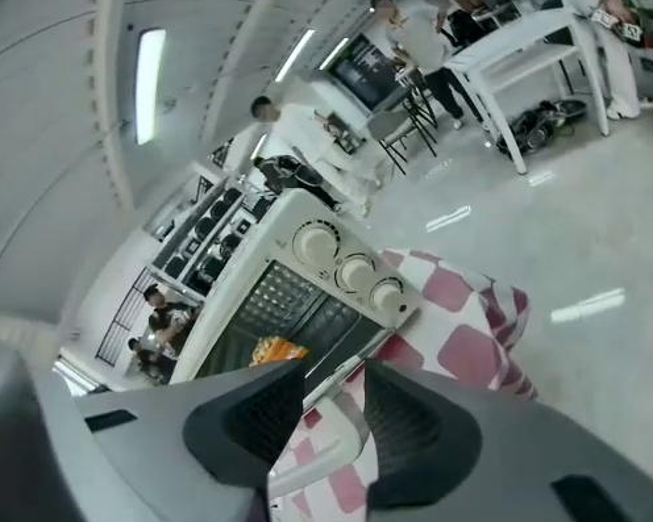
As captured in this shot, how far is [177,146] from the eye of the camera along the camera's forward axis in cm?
255.7

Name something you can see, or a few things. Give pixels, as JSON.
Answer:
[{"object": "monitor", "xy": [371, 70]}]

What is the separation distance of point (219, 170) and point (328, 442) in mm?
4043

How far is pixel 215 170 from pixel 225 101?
3.960ft

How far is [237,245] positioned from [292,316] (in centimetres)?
254.2

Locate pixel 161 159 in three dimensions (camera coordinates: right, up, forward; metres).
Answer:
(-2.605, 1.584, 2.393)

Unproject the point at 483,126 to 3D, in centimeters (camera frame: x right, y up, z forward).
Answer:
(155.3, 134.4, 140.9)

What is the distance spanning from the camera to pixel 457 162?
59.97 inches

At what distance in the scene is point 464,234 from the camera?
1130mm

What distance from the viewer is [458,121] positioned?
5.958ft

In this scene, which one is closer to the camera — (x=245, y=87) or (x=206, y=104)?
(x=206, y=104)

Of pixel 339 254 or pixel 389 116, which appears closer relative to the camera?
pixel 339 254

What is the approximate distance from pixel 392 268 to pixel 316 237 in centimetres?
11.9

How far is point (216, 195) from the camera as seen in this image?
9.543 ft

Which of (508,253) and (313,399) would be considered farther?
(508,253)

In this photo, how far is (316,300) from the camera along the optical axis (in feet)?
1.721

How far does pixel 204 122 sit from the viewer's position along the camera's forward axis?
9.166 ft

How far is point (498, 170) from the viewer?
1.088m
